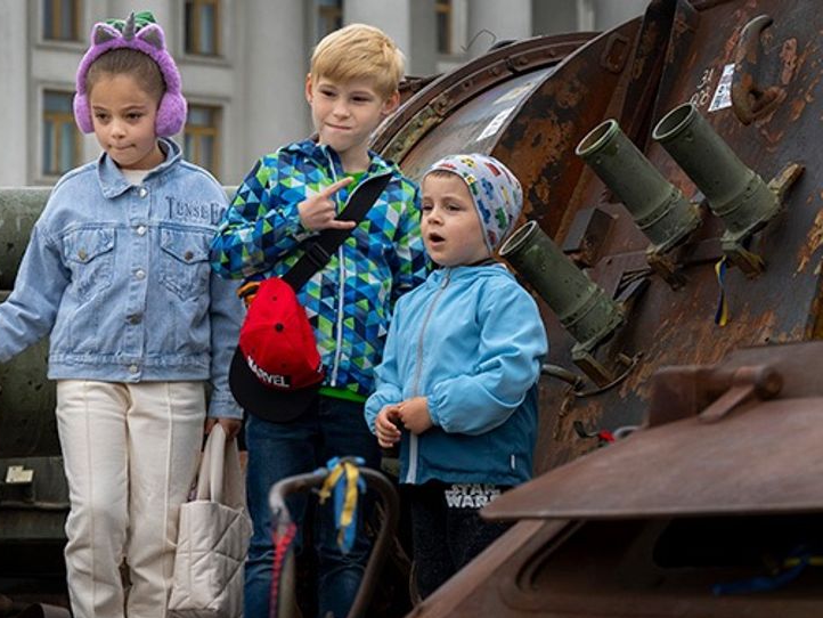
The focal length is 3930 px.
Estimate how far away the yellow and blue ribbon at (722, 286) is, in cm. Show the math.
Edge pixels: (722, 256), (722, 327)
True size ~ 17.7 cm
Apparent size = 327 - 256 = 71 px
Distance = focal length * true size / apparent size = 3930 * 17.7 / 71 = 979.7 cm
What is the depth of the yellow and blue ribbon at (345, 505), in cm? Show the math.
Edge pixels: (355, 457), (342, 552)
True size ~ 17.3 cm
Apparent size = sqrt((355 - 342)**2 + (552 - 457)**2) = 96 px
Distance = focal length * true size / apparent size = 3930 * 17.3 / 96 = 708.2 cm
